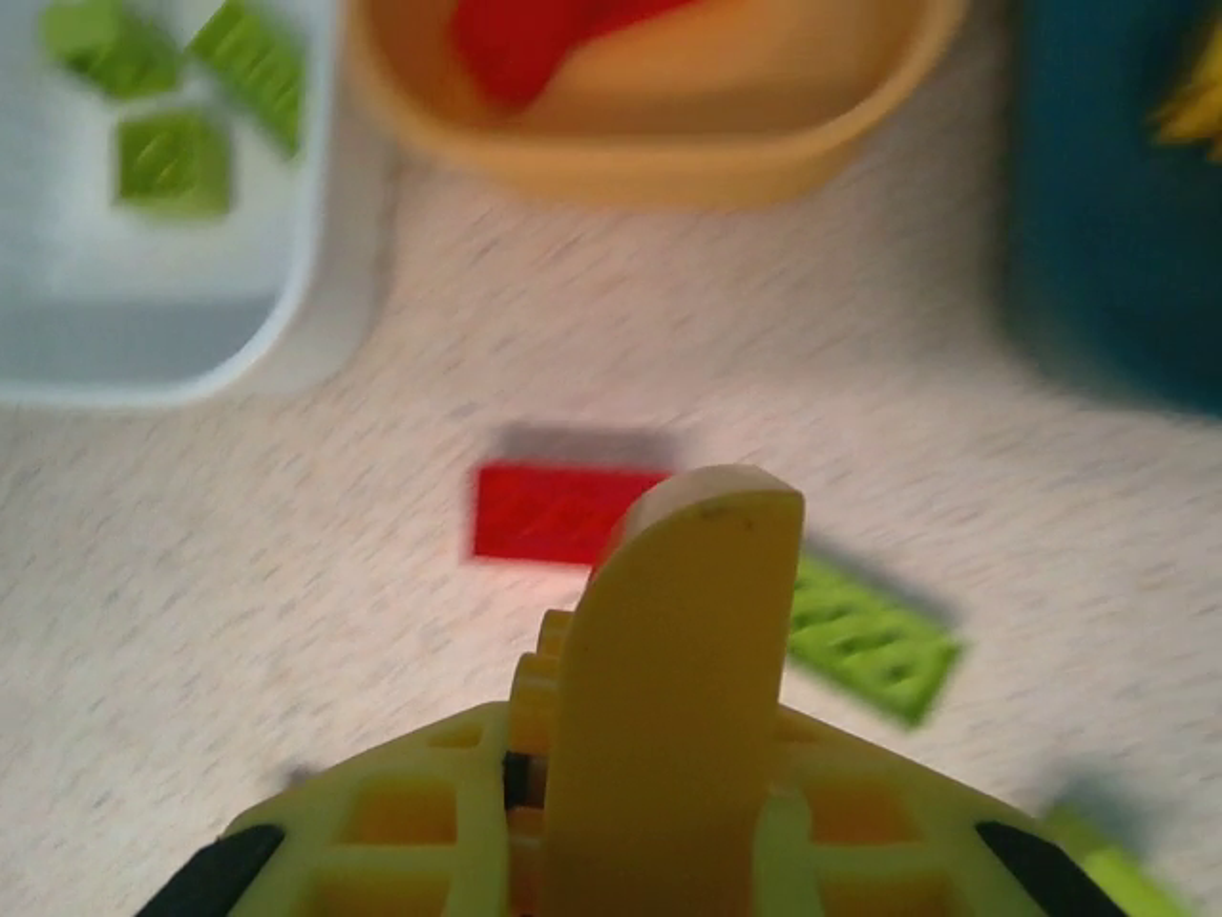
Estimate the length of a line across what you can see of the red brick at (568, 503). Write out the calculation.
Real size ≈ 3.1 cm
Endpoints: (565, 563), (571, 464)
Size in pixels = √((571 − 565)² + (563 − 464)²) = 99 px
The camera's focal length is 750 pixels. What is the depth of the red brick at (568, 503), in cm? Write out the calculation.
Depth = focal length × real size / size in pixels = 750 × 3.1 / 99 = 23.5 cm
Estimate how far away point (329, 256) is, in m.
0.21
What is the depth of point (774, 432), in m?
0.24
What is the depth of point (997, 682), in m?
0.23
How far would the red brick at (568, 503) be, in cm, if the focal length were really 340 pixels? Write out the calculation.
Depth = focal length × real size / size in pixels = 340 × 3.1 / 99 = 10.6 cm
